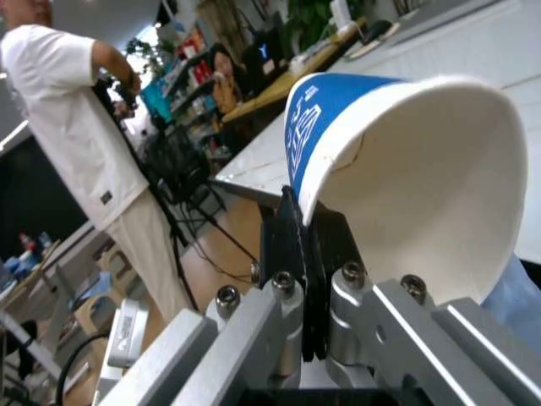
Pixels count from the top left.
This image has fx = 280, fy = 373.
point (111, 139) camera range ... 1165 mm
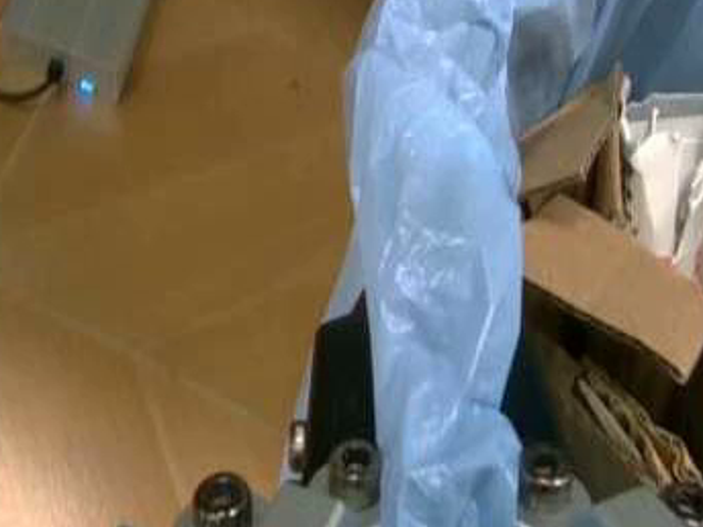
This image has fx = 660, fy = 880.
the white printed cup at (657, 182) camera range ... 141 mm
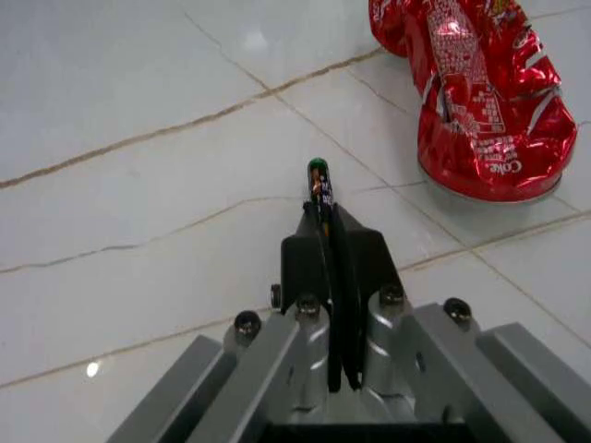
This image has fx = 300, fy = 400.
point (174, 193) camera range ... 159 mm
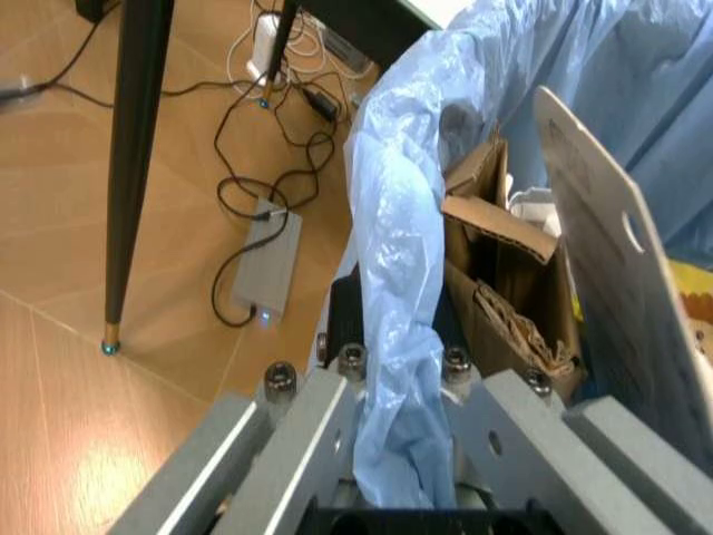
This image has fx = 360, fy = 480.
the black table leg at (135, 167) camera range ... 469 mm
